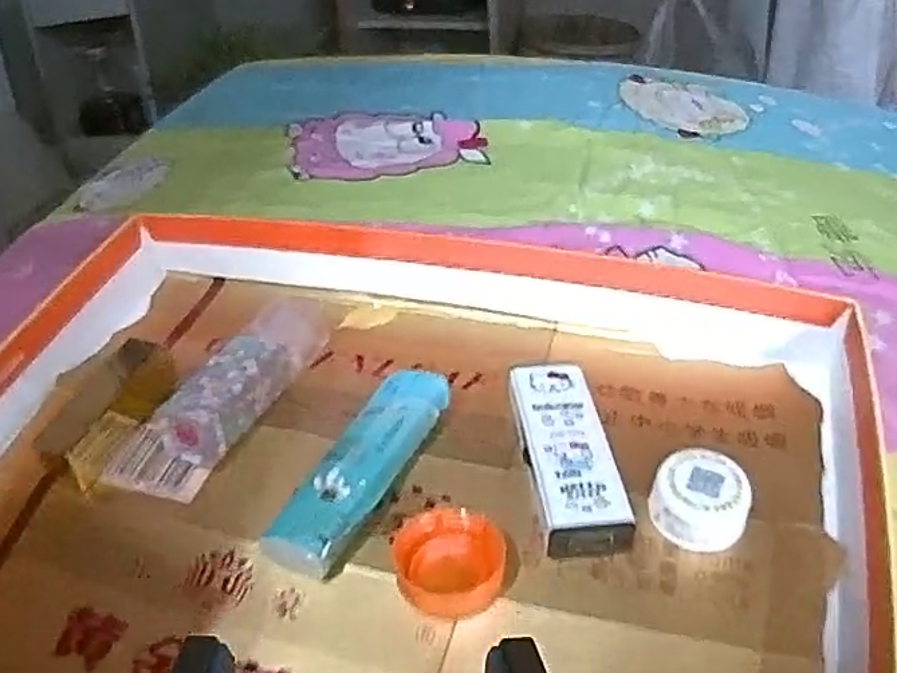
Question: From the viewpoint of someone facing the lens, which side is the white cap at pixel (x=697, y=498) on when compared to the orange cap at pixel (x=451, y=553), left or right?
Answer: Left.

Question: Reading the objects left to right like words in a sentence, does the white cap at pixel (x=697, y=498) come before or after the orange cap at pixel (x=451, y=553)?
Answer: After.

